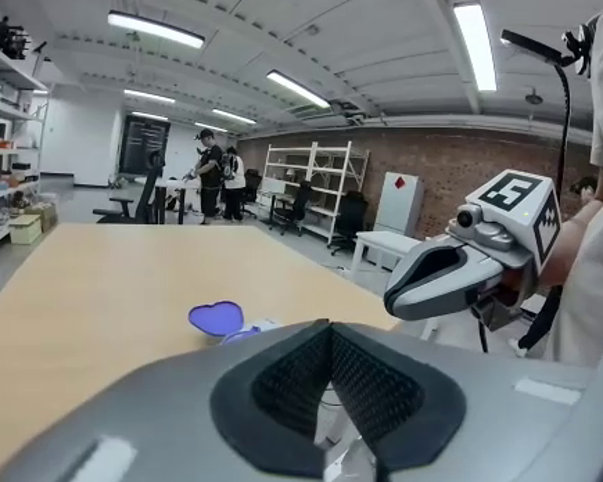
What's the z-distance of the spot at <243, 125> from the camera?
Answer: 17.4 feet
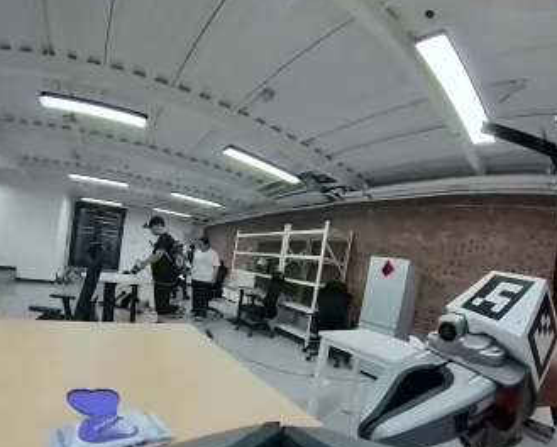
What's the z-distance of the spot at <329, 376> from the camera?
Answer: 8.6 feet
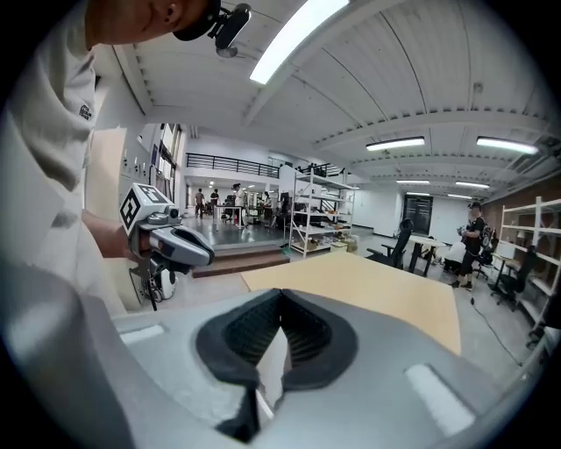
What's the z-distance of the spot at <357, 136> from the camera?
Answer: 7.4 feet
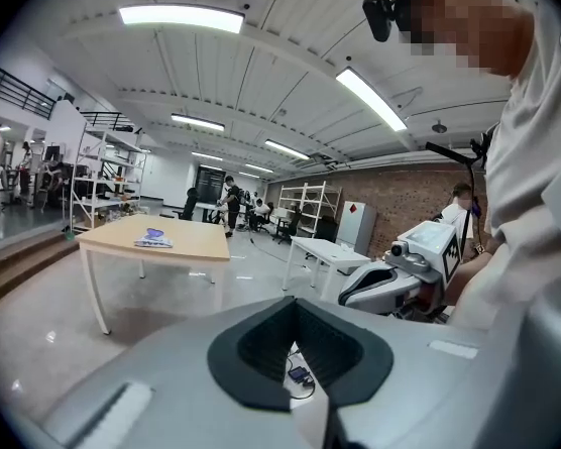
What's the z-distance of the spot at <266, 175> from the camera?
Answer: 20.6 feet
